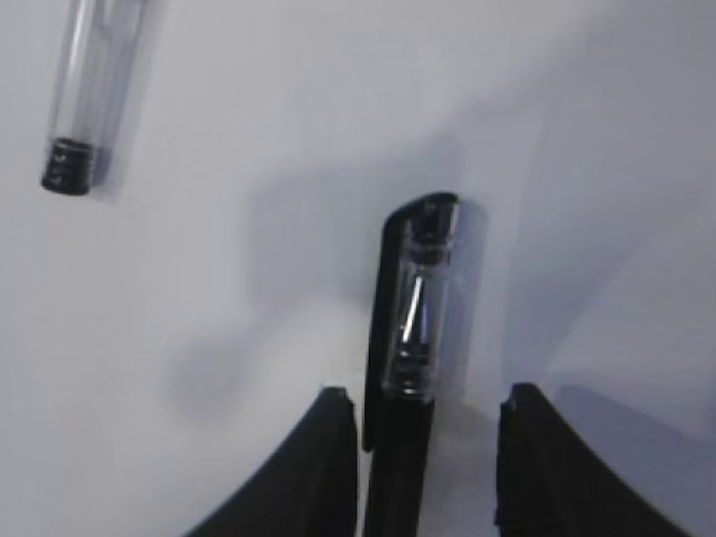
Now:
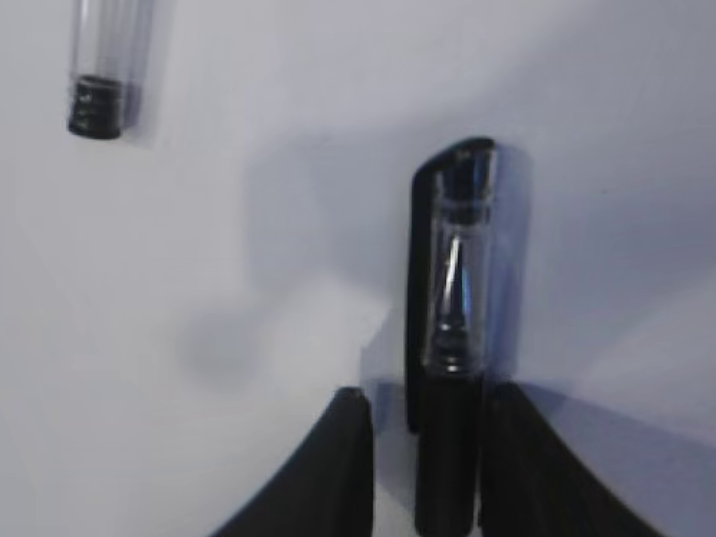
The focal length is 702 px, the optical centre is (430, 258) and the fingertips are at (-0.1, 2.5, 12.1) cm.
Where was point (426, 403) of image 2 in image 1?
[382, 423]
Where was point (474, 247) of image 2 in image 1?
[434, 285]
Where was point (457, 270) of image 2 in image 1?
[418, 304]
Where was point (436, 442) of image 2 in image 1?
[390, 459]
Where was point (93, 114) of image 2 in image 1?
[67, 172]
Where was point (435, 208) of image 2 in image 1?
[403, 250]
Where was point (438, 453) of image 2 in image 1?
[391, 469]
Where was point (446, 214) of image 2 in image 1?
[413, 256]
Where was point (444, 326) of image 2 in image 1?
[403, 353]
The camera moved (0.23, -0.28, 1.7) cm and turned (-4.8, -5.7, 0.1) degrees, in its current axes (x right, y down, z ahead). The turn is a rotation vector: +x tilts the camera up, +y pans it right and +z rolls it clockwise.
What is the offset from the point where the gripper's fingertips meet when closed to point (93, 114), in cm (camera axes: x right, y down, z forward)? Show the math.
Same point in image 1: (67, 172)
Lens distortion: small
Corrected for the turn = (67, 172) rotated by (4.8, 5.7, -0.1) degrees = (147, 117)
Shift in x = 147 − 93 = 54 px
Pixels from centre = 147 − 430 = -283 px
Depth = (focal length × move right − pixels from centre × move ahead) ÷ shift = (702 × 0.23 − (-283) × 1.7) ÷ 54 = (161.46 − (-481.1)) ÷ 54 = 642.56 ÷ 54 = 11.9 cm
Right of the camera = (x − centre x) × depth ÷ focal length = (93 − 430) × 11.9 ÷ 702 = -5.7 cm
Down from the camera = (y − centre y) × depth ÷ focal length = (114 − 258) × 11.9 ÷ 702 = -2.4 cm
From the fingertips = (right, down, depth) − fingertips = (-5.7, -2.4, 11.9) − (-0.1, 2.5, 12.1) = (-5.6, -4.9, -0.2) cm
Between the fingers? no
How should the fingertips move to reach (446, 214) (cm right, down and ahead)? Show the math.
Same point in image 1: (413, 256)
Lens distortion: too large to triangulate
Depth by eye ≈ 10.7 cm
Right of the camera = (x − centre x) × depth ÷ focal length = (446 − 430) × 10.7 ÷ 702 = 0.2 cm
Down from the camera = (y − centre y) × depth ÷ focal length = (214 − 258) × 10.7 ÷ 702 = -0.7 cm
From the fingertips = (right, down, depth) − fingertips = (0.2, -0.7, 10.7) − (-0.1, 2.5, 12.1) = (0.3, -3.2, -1.4) cm
Between the fingers? no
